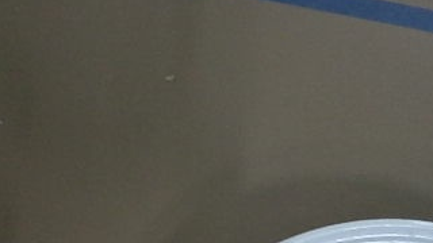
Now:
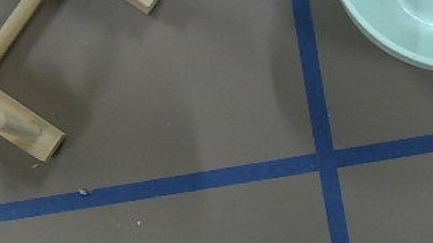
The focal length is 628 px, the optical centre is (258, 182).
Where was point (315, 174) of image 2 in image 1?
out of view
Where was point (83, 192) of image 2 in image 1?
out of view
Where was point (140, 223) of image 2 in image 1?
out of view
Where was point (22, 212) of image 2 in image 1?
out of view
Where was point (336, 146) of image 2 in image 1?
out of view
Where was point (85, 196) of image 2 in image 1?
out of view
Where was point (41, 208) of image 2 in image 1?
out of view
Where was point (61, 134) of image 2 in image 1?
out of view
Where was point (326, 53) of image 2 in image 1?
out of view
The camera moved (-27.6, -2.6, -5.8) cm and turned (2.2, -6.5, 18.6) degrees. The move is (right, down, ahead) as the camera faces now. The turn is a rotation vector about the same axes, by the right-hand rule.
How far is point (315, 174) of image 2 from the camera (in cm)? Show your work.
Match in image 1: out of view, so can't triangulate
Depth by eye ≈ 34.5 cm
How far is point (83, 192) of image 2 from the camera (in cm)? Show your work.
Match in image 1: out of view, so can't triangulate
Depth by eye ≈ 35.0 cm
